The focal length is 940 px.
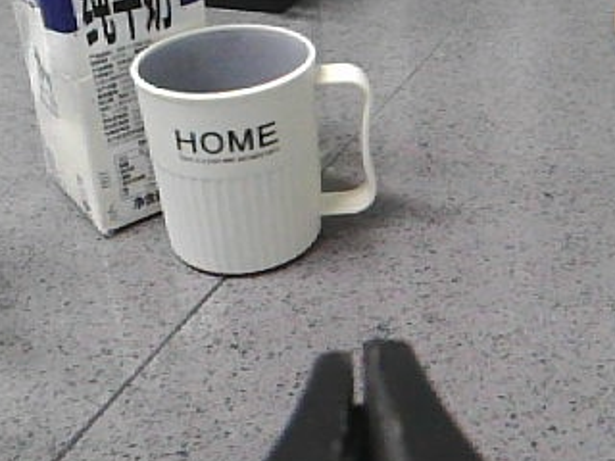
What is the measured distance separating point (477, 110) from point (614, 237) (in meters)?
0.148

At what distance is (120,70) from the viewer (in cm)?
44.7

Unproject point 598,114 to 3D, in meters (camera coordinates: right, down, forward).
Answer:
(0.175, -0.070, 0.560)

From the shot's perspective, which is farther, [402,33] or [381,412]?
[402,33]

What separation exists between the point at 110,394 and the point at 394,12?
16.78 inches

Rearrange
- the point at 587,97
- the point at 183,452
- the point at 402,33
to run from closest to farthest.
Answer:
the point at 183,452 < the point at 587,97 < the point at 402,33

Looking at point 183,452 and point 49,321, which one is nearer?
point 183,452

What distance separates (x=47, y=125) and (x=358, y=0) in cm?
33.0

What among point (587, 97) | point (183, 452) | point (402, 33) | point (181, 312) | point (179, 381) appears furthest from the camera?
point (402, 33)

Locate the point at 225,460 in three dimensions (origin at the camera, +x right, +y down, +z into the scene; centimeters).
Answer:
(-3.0, 8.4, 36.1)

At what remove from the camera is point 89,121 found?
451 mm

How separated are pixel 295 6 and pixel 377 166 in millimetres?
262

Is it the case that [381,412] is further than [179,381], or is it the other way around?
[179,381]

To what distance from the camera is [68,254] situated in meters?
0.479

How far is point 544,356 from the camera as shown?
392 millimetres

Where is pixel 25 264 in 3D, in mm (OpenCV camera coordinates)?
(-138, 16, 476)

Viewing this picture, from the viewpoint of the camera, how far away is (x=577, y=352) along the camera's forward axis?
1.283 ft

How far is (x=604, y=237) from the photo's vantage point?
1.498 feet

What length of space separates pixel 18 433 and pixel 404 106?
0.310 metres

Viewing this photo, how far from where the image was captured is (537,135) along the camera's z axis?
1.784ft

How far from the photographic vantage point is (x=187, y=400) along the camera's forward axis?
0.387 metres

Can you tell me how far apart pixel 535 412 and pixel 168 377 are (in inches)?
5.84

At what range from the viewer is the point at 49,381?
403mm
